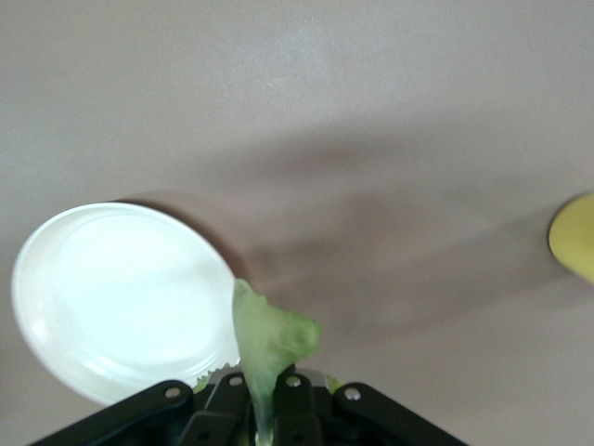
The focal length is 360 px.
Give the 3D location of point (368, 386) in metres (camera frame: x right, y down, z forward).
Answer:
(0.022, 0.051, 0.113)

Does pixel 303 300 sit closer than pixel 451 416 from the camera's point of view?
Yes

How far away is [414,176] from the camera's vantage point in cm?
27.5

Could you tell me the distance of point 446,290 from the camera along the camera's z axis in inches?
11.91

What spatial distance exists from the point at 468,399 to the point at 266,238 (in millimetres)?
244

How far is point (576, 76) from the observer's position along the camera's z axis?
0.248m

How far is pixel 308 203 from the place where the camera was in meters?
0.287

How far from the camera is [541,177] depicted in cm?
27.0

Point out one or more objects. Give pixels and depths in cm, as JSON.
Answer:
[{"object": "cream plate", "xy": [117, 296], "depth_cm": 31.9}]

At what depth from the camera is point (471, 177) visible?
0.895 feet

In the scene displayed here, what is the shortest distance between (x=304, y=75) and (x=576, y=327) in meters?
0.310

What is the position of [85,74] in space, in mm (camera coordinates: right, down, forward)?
(-161, -113, 268)

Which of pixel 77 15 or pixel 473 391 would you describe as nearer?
pixel 77 15

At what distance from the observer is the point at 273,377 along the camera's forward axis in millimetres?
122

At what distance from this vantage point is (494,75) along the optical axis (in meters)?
0.251

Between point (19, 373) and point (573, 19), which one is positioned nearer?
point (573, 19)

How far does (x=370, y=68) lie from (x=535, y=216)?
17.3 centimetres

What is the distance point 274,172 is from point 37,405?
1.156 ft
